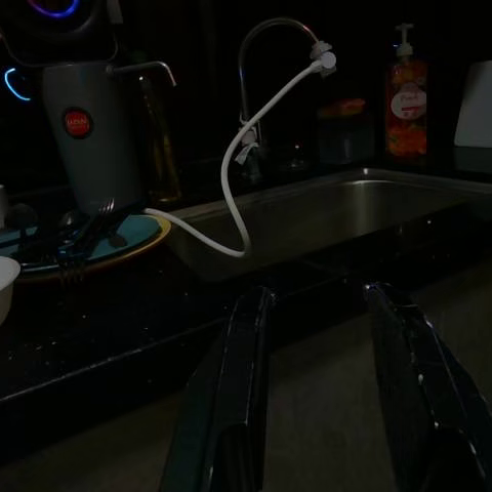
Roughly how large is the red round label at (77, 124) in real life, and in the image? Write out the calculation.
Real span ≈ 4.2 cm
Edge pixels: (77, 109), (77, 137)
Span in pixels = 137 − 109 = 28 px
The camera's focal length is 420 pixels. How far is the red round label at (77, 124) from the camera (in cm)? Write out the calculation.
Distance = focal length × real span / span in pixels = 420 × 4.2 / 28 = 63.0 cm
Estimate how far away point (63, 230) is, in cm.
51.1
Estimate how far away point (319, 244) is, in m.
0.908
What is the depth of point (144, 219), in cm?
54.7
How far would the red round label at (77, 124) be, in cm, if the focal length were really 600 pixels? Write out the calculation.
Distance = focal length × real span / span in pixels = 600 × 4.2 / 28 = 90.0 cm
